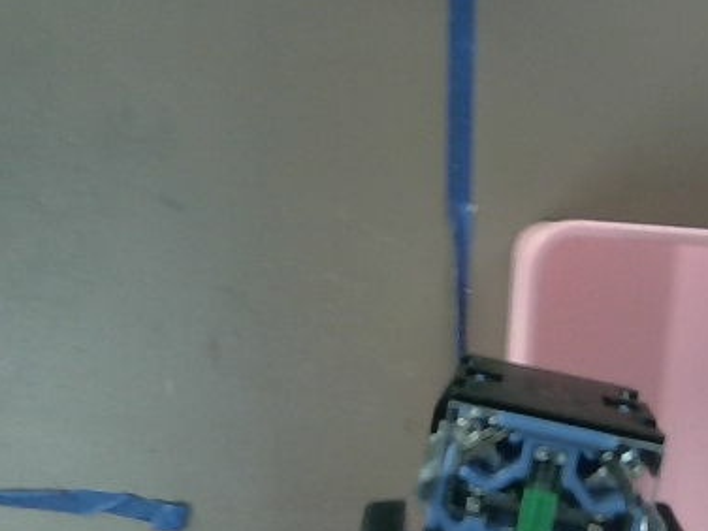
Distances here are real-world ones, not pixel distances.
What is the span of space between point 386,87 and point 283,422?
133mm

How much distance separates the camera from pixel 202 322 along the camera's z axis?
339 millimetres

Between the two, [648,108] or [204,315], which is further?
[204,315]

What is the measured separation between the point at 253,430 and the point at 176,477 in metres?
0.035

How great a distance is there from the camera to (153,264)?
337 mm

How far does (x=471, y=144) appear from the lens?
0.319m

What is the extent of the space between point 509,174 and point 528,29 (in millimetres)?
53

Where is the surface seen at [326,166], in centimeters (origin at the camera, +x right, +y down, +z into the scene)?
(-1.0, -3.7, 32.6)

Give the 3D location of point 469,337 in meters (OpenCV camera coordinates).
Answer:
(0.044, 0.028, 0.330)

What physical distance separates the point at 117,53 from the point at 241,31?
46mm

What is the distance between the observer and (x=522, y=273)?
31.8 centimetres

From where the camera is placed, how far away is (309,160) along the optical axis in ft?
1.069

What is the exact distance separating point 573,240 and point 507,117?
0.170ft

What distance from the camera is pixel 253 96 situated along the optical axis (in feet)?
1.063

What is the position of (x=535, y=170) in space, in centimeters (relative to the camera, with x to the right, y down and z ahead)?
(6.7, -3.5, 31.8)

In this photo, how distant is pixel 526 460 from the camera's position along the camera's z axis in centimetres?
12.5

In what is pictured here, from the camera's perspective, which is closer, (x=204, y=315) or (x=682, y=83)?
(x=682, y=83)

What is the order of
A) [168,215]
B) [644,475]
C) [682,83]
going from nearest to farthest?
[644,475]
[682,83]
[168,215]

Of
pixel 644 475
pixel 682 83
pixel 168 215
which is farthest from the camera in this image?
pixel 168 215

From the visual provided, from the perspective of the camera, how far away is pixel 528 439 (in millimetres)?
125

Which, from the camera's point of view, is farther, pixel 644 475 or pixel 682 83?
pixel 682 83

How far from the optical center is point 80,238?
0.338 m
